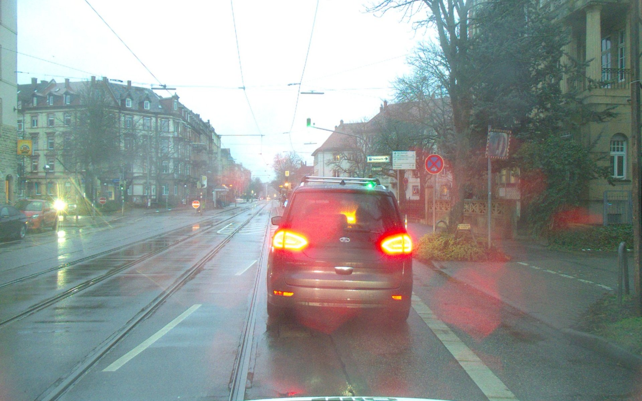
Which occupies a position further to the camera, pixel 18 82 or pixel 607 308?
pixel 18 82

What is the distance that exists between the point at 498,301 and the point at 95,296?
649 cm

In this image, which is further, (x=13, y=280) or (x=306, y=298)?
(x=13, y=280)

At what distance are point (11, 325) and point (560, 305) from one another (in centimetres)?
749

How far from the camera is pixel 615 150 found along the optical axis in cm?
2638

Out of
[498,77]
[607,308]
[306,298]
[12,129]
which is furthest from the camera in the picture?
[12,129]

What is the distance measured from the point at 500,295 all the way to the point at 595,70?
16042 millimetres

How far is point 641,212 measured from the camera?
21.4 feet

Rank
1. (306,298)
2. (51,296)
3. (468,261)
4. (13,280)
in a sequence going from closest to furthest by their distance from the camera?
(306,298) < (51,296) < (13,280) < (468,261)

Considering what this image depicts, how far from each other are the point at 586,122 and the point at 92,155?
156 ft

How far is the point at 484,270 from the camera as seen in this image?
40.6ft

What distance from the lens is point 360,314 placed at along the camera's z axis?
6002 mm

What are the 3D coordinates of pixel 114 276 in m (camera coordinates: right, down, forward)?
(-4.22, 1.51, 10.78)

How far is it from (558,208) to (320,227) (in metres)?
12.4

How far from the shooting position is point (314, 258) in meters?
6.15

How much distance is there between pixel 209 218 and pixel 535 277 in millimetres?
38439

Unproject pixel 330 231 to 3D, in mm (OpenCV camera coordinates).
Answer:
(43, 371, 6097)

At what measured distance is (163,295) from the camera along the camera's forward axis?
8.72 metres

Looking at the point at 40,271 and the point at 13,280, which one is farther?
the point at 40,271

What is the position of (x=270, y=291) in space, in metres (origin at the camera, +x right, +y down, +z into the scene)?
(-0.63, 1.02, 6.10)

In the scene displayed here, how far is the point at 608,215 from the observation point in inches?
853

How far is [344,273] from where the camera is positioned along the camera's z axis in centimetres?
607

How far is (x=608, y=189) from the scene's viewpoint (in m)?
21.7
